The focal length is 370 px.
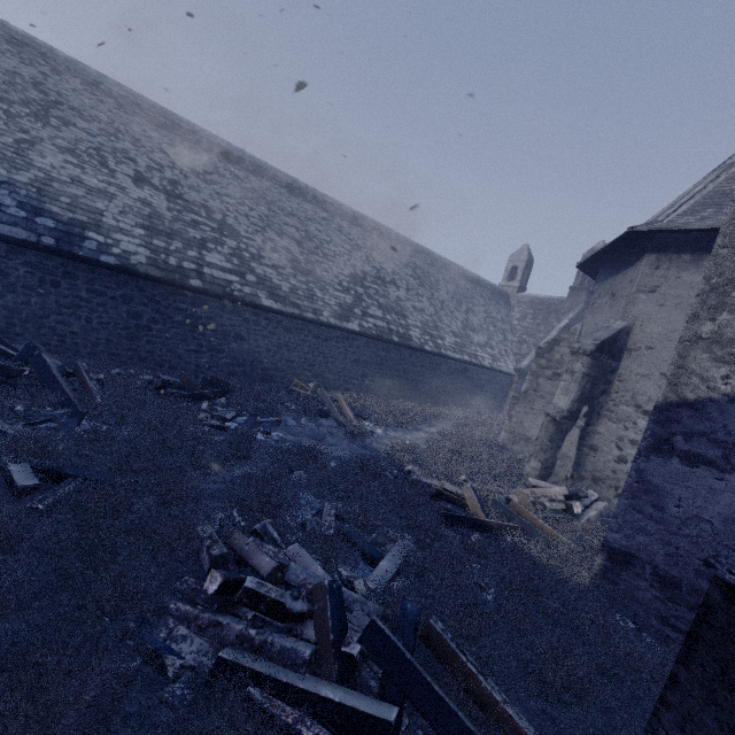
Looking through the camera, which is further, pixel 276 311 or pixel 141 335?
pixel 276 311

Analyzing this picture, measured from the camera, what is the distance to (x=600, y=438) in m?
9.65

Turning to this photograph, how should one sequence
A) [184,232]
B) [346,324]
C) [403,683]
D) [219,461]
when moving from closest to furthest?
[403,683], [219,461], [184,232], [346,324]

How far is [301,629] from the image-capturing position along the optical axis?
10.4ft

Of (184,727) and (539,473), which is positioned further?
(539,473)

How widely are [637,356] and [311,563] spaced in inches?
371

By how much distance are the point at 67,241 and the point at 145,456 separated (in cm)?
672

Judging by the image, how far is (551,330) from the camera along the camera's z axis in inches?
945

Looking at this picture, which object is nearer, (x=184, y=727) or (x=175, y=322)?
(x=184, y=727)

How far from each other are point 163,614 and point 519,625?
12.6 ft

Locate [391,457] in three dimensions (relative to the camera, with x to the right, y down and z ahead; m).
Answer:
(0.55, 2.09, 8.52)

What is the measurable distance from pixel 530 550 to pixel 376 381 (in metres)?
10.1

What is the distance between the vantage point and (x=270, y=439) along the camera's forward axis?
27.2 ft

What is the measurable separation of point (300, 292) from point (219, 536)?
10.0m

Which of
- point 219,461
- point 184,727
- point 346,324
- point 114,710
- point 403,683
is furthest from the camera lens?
point 346,324

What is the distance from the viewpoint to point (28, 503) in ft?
12.1

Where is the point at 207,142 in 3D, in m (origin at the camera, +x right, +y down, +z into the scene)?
(-6.56, -9.19, 15.05)

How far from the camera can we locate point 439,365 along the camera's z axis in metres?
17.6

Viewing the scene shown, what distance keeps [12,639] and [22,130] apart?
12.6 metres

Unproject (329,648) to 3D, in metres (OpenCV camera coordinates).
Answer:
(-0.31, 2.27, 2.97)

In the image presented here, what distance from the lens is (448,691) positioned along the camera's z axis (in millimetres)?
3141

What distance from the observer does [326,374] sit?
13.9 m

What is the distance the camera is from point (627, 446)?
9.16m
